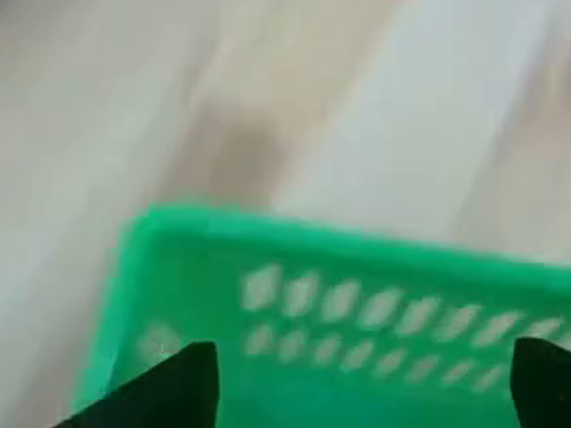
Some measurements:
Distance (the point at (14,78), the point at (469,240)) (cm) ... 12.6
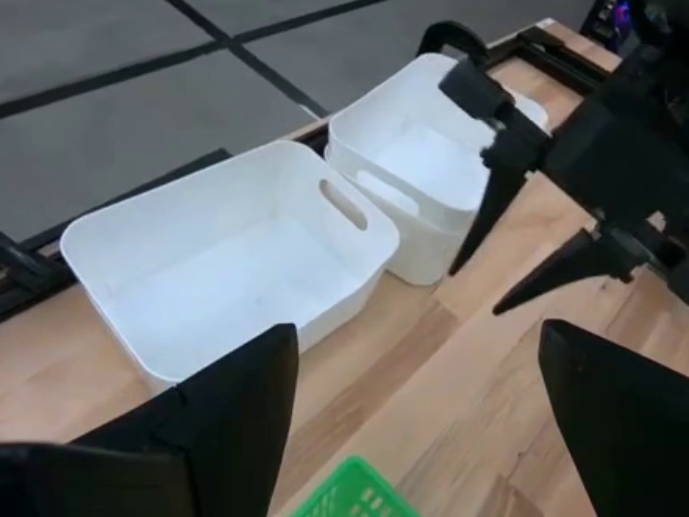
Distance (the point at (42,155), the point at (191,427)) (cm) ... 187.2
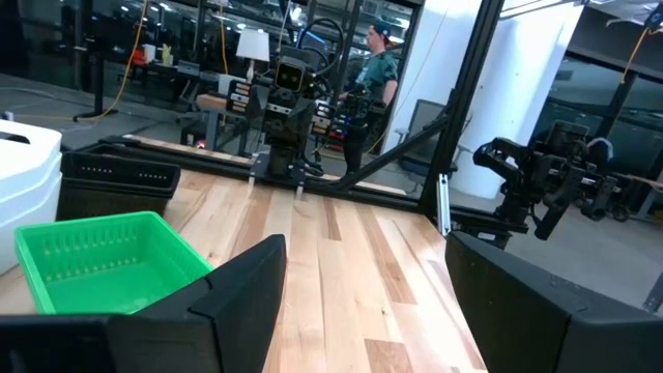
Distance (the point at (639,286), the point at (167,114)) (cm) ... 505.8
